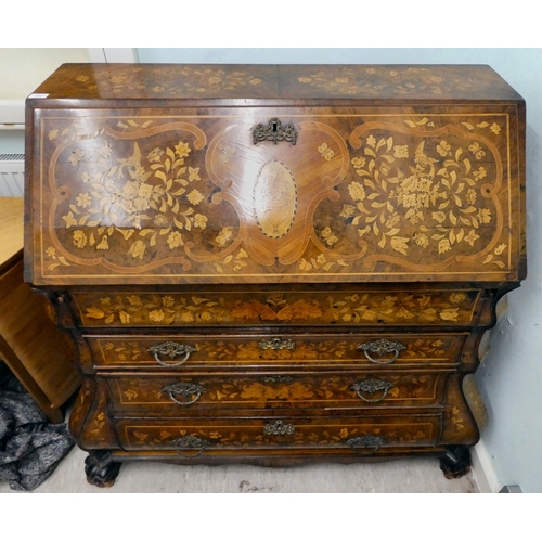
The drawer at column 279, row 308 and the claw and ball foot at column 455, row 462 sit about 0.81 metres from each other.
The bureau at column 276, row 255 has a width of 1.17 metres.
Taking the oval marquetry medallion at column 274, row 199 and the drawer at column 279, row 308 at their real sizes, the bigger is the drawer.
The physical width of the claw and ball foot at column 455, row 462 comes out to 0.11 metres.
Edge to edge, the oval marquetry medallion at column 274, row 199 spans 0.10 metres.
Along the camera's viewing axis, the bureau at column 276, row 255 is 1.48 metres out.
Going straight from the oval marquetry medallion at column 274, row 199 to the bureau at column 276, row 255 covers 0.13 metres.
